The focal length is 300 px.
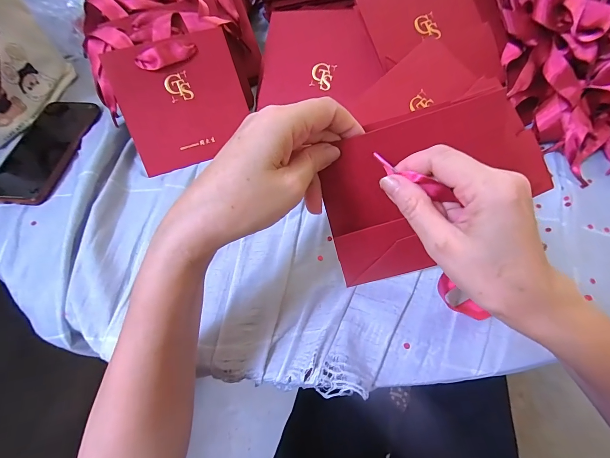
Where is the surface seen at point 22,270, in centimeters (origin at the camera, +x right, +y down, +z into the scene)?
(-29.1, 4.3, 30.5)

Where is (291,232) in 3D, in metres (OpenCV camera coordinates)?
(-0.014, 0.004, 0.312)

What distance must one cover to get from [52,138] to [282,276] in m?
0.429

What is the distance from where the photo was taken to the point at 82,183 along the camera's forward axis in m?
0.322

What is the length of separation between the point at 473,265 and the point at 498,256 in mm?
13

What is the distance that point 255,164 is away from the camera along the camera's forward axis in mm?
157

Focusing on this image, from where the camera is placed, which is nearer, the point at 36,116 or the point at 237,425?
the point at 36,116

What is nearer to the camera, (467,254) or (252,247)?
(467,254)

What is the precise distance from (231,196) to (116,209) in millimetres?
243

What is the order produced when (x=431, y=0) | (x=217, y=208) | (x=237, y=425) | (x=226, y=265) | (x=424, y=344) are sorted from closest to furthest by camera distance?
(x=217, y=208) → (x=424, y=344) → (x=226, y=265) → (x=431, y=0) → (x=237, y=425)

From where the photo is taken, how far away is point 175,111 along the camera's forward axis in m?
0.350

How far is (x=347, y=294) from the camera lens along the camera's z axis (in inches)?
10.96

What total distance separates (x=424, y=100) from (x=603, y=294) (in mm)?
244

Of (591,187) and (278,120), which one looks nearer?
(278,120)

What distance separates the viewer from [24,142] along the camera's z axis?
0.412m

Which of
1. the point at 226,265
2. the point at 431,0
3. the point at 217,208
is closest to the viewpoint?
the point at 217,208

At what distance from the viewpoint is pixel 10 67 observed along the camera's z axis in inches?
15.09

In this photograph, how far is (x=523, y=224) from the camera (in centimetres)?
15.9

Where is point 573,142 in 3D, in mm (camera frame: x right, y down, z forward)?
(284, -91, 314)

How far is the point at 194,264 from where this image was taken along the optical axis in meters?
0.165

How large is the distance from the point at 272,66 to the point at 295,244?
9.26 inches

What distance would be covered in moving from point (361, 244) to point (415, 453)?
0.281 meters

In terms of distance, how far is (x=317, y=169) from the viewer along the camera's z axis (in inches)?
7.74
